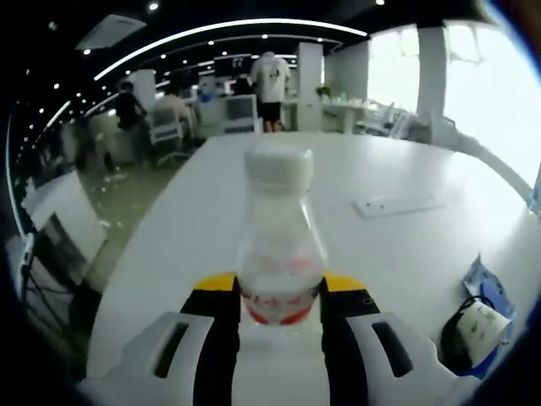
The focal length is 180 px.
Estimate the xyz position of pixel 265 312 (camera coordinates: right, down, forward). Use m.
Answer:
(-0.008, 0.070, 0.095)

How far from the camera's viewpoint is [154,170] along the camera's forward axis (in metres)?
2.470

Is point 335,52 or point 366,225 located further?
point 335,52

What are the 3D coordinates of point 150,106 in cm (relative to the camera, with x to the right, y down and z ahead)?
(-240.3, -174.2, 240.5)

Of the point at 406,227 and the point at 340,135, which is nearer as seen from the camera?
the point at 406,227

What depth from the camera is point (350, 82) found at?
389.6 cm

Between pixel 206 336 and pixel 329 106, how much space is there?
3.344 m

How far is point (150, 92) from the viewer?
2.391m

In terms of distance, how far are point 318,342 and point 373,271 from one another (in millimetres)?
124

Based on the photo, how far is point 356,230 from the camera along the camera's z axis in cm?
27.7

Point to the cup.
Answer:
(481,325)

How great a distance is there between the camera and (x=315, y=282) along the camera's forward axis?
0.294 ft

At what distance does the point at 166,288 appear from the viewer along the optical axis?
18.5cm

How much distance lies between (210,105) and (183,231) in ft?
9.982

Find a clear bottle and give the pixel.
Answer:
(279, 245)

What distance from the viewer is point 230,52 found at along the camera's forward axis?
11.962 ft

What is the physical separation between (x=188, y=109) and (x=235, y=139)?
2.326m

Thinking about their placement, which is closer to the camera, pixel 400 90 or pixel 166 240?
pixel 166 240

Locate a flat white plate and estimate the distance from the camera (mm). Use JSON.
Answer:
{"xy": [398, 205], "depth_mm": 329}

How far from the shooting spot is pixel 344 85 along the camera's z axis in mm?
4198
